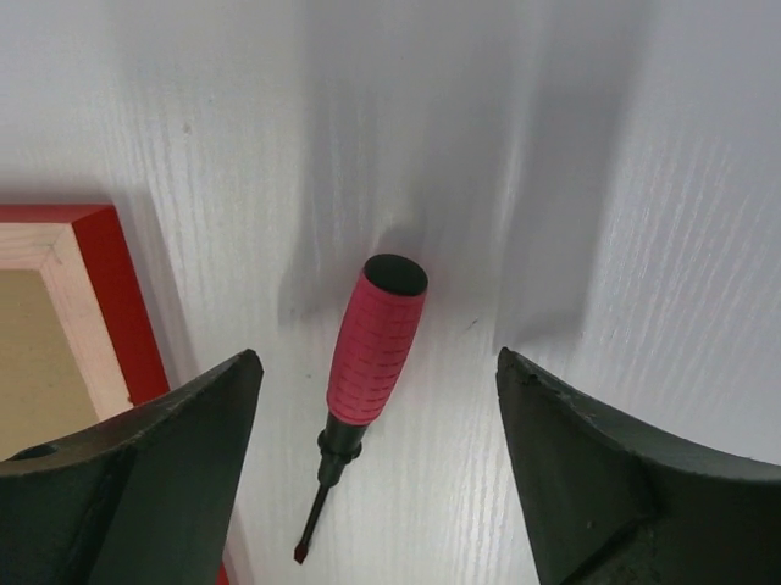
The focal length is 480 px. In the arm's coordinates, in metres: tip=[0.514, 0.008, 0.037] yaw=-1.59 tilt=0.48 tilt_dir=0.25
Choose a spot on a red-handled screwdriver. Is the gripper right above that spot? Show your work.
Red-handled screwdriver: at (381, 317)
Going straight down, the gripper lands at: (378, 361)
Gap right in the picture ≈ 0.002 m
Gap up in the picture ≈ 0.019 m
Picture right, in the arm's axes = (cos(yaw), sin(yaw)) = (cos(-1.59), sin(-1.59)) = (-0.019, -1.000)
Picture up, in the arm's axes = (-sin(yaw), cos(yaw)) = (1.000, -0.019)
Move = gap right * picture right + gap up * picture up = 0.002 * (-0.019, -1.000) + 0.019 * (1.000, -0.019) = (0.019, -0.002) m
Goal = tip + move = (0.514, 0.008) + (0.019, -0.002) = (0.533, 0.006) m
Distance to move = sqrt(0.019^2 + (-0.002)^2) = 0.019 m
Lined up (within 0.02 m)? 0.019 < 0.02, so yes
